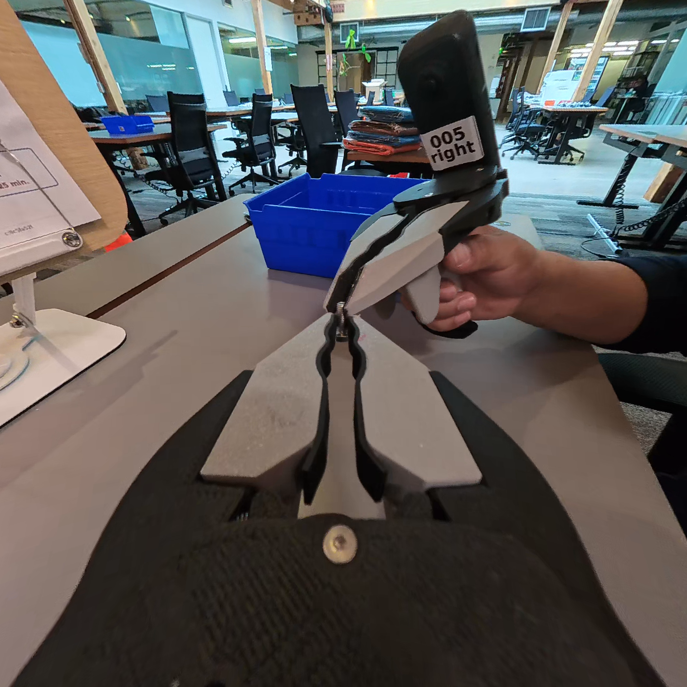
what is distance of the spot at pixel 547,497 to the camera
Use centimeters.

6.1cm.

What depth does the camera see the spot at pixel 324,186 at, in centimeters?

54.6cm.

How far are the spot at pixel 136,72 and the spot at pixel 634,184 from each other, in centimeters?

768.9cm.

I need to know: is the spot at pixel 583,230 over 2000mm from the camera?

Yep.

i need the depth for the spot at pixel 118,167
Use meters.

3.988m.

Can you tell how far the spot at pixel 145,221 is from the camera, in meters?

2.984m.

